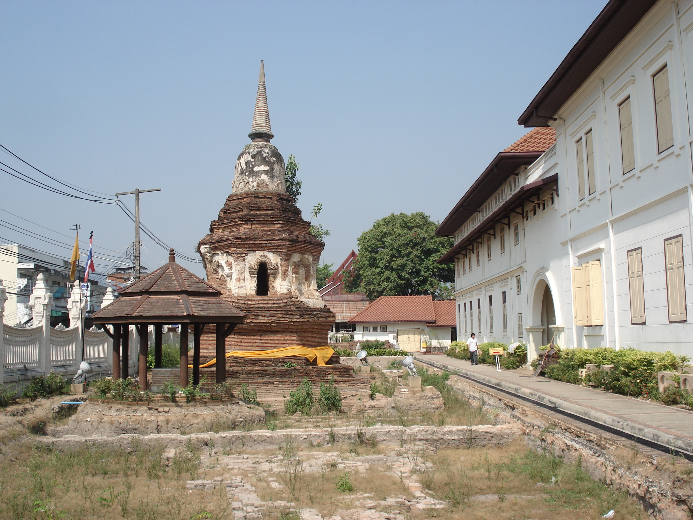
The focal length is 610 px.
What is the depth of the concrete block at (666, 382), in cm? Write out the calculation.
Opposite edges: (664, 371), (664, 392)
Physical span: about 34.8 cm
Apparent span = 392 - 371 = 21 px
Distance from the camera = focal length * physical span / apparent span = 610 * 34.8 / 21 = 1010.9 cm
